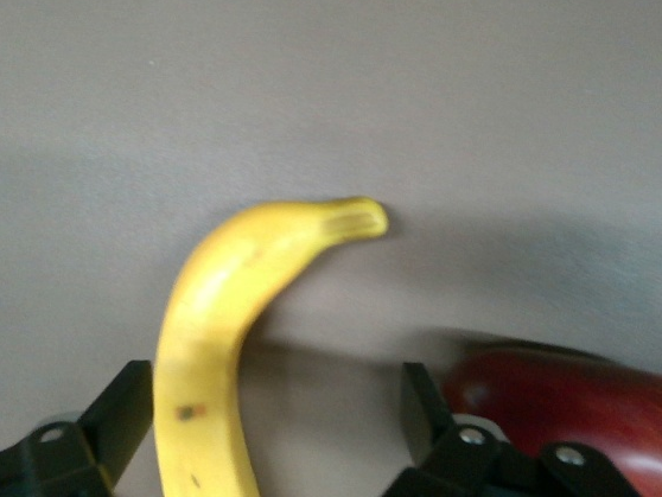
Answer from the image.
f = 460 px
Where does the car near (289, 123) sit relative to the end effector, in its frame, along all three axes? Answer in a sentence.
I can't spot any car.

